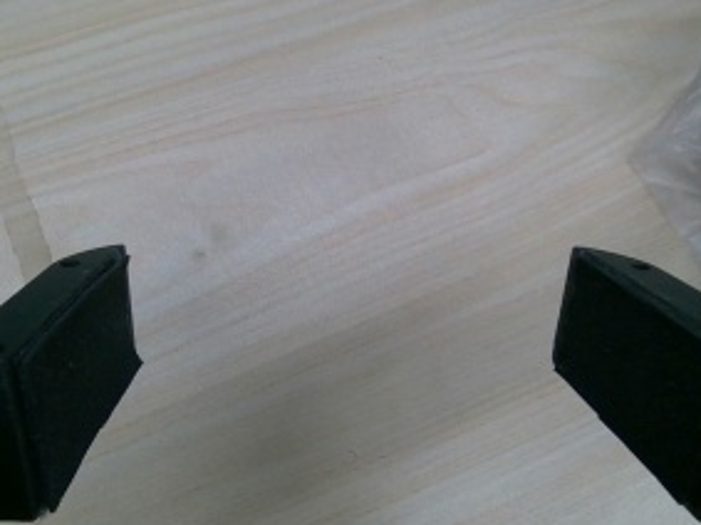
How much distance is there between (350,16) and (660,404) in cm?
15.4

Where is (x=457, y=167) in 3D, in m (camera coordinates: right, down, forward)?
(0.033, -0.030, 0.173)

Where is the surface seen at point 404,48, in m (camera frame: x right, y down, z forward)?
(0.018, -0.072, 0.184)

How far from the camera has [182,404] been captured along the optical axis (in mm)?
141

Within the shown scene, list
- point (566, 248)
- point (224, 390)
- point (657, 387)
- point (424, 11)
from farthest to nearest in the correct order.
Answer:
point (424, 11)
point (566, 248)
point (224, 390)
point (657, 387)

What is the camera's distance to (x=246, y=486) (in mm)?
137

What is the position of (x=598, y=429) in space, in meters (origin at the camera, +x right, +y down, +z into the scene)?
(0.068, 0.047, 0.154)

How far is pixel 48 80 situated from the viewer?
0.165 m

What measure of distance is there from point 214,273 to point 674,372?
0.371 feet

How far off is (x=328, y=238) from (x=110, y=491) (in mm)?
90

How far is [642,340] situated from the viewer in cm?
8.6

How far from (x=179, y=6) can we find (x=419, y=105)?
0.088m

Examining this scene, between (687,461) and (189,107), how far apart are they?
0.505ft

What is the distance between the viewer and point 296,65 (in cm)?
17.7

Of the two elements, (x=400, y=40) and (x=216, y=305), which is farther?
(x=400, y=40)

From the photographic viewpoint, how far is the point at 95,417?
0.083 m

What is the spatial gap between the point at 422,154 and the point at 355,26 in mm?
52

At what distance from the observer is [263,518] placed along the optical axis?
5.32 inches

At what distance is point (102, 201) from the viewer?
6.11 inches

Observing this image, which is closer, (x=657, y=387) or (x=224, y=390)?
(x=657, y=387)

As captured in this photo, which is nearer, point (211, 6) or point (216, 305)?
point (216, 305)

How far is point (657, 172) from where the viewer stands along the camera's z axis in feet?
0.594

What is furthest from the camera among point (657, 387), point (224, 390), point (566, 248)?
point (566, 248)
